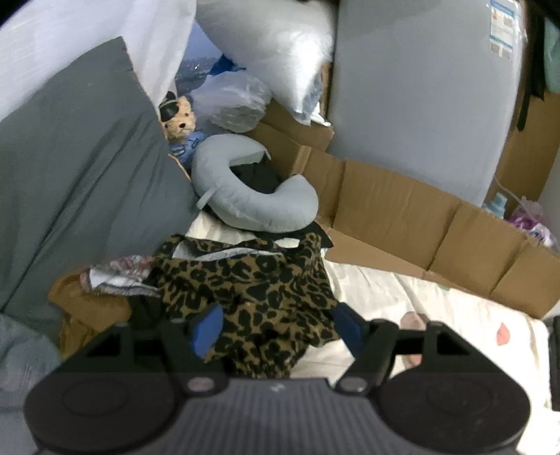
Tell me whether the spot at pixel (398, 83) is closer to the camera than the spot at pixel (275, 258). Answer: No.
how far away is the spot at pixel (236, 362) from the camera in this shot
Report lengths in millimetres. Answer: 263 millimetres.
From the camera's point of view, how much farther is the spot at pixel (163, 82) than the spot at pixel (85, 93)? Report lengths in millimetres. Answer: 148 millimetres.
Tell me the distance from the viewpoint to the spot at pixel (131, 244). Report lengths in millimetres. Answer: 394 millimetres.
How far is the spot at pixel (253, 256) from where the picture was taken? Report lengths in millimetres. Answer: 325 millimetres.
